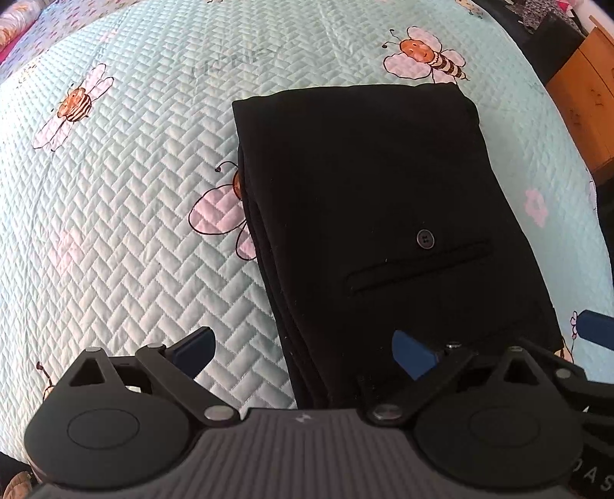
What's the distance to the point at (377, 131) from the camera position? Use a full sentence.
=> From the viewpoint of this photo, the point at (377, 131) is 20.2 centimetres away.
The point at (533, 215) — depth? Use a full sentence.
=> The distance from the camera to the point at (533, 215) is 25.9 centimetres.
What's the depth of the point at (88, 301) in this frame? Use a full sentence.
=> The point at (88, 301) sits 22.5 centimetres from the camera.
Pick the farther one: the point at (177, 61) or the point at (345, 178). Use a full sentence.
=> Looking at the point at (177, 61) and the point at (345, 178), the one further back is the point at (177, 61).
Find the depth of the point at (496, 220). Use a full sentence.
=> From the lens, the point at (496, 220) is about 20.0 centimetres away.
